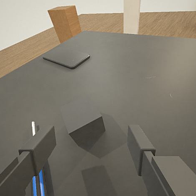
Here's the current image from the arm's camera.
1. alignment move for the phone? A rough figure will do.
85 millimetres to the left; 97 millimetres up
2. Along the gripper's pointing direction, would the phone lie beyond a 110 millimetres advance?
yes
